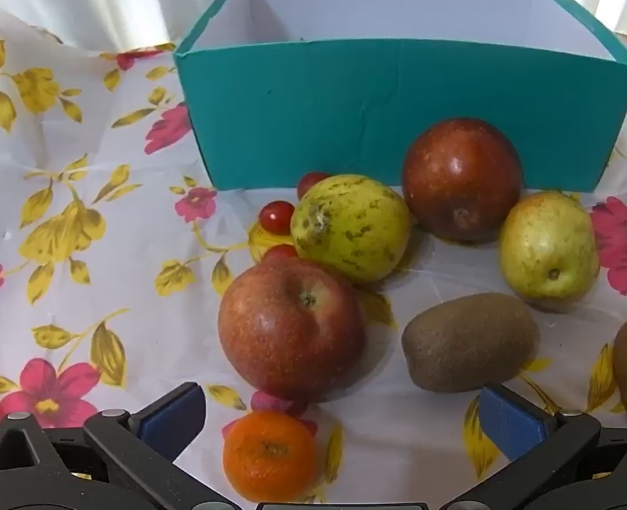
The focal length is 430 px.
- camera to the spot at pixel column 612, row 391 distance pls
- 0.182m
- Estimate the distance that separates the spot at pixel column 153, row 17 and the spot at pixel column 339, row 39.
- 0.399m
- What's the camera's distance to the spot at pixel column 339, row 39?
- 0.211m
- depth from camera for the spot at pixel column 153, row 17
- 0.477m
